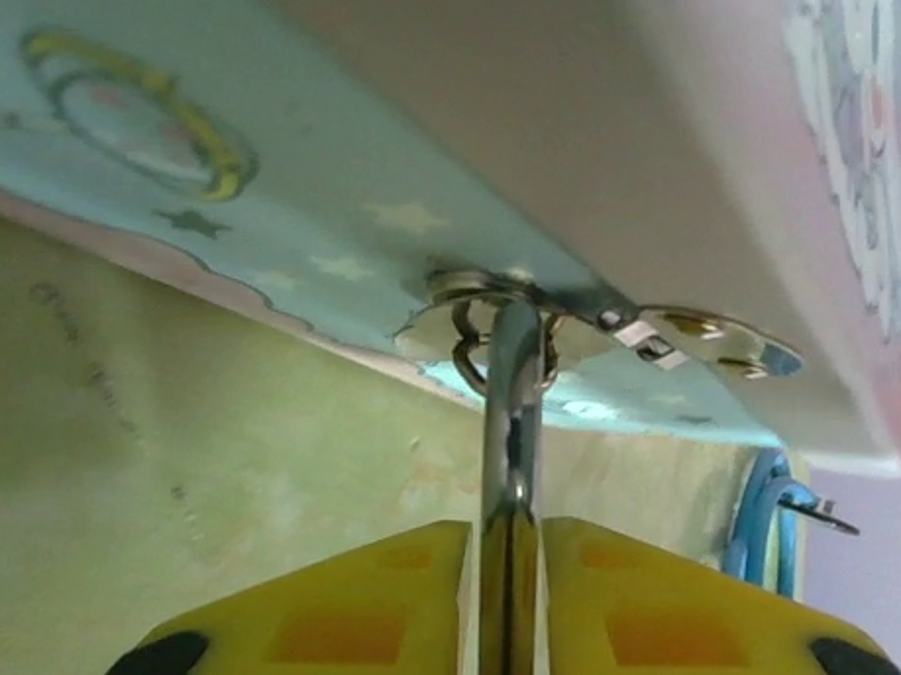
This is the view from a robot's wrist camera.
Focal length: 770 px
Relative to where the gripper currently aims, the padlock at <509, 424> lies 0.1 cm right and 1.7 cm up.
